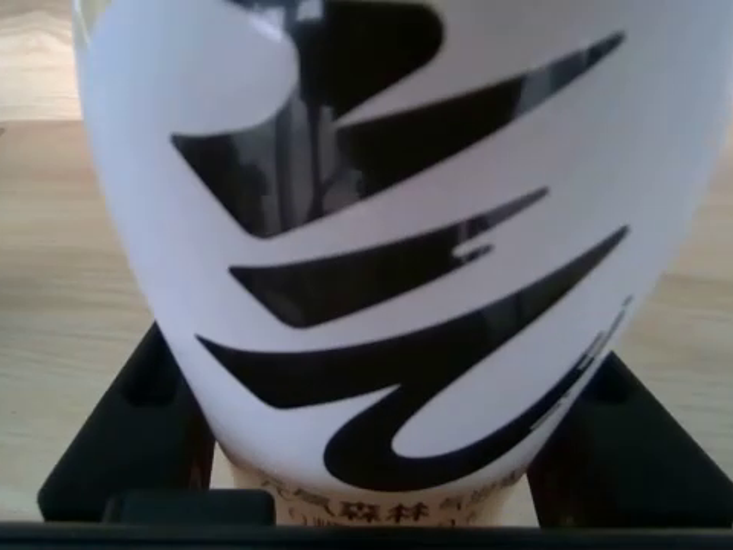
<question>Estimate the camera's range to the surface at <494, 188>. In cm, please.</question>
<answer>4.9 centimeters</answer>
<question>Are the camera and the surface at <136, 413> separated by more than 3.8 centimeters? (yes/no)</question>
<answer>Yes</answer>
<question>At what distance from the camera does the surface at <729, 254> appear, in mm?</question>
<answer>248 millimeters</answer>
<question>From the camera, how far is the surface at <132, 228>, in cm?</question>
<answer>5.8 centimeters</answer>
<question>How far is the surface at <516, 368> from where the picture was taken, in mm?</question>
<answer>63 millimeters</answer>
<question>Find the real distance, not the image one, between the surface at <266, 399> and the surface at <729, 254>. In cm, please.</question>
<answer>26.0 centimeters</answer>
